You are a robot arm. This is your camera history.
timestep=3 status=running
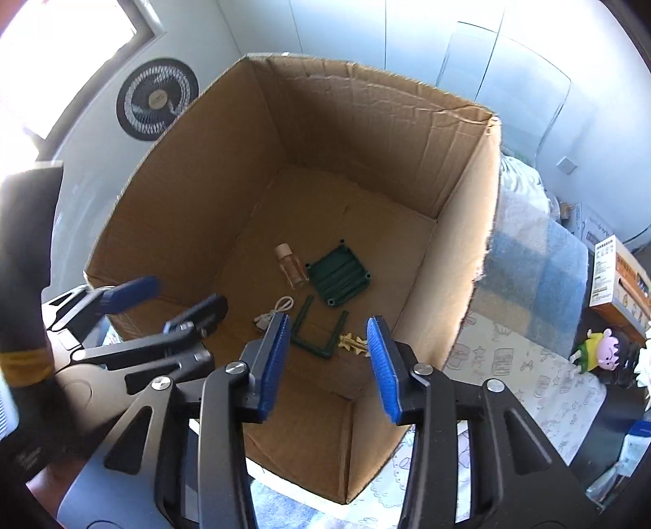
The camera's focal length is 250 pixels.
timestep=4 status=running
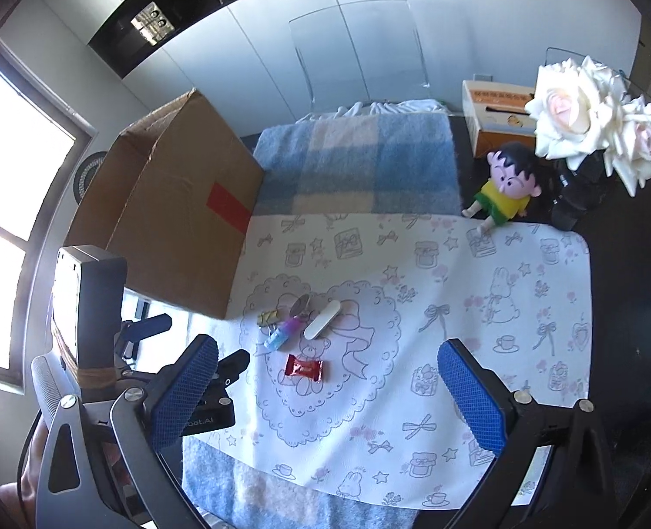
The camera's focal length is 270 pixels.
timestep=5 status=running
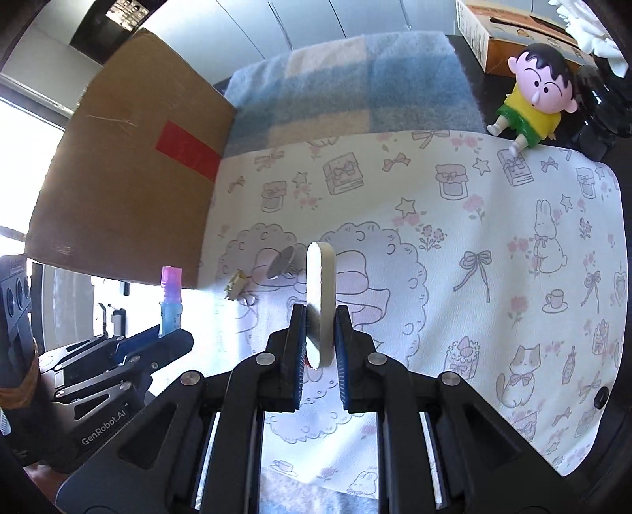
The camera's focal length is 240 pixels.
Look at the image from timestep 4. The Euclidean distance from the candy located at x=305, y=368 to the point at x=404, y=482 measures 201 mm.
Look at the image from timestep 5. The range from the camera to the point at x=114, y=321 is 352 mm.
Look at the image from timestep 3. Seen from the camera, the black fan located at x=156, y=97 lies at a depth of 419 mm.
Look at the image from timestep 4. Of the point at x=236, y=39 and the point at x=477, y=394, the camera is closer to the point at x=477, y=394.
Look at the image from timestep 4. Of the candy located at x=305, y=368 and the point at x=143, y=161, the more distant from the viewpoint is the point at x=143, y=161.
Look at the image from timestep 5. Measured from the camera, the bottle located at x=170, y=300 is 143 mm away.
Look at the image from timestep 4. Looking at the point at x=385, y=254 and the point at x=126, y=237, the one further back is the point at x=385, y=254.
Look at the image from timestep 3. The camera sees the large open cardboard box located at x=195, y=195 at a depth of 256 mm.
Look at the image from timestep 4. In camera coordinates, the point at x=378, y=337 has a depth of 318 mm.
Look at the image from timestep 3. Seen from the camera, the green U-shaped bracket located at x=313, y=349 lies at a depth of 303 mm.
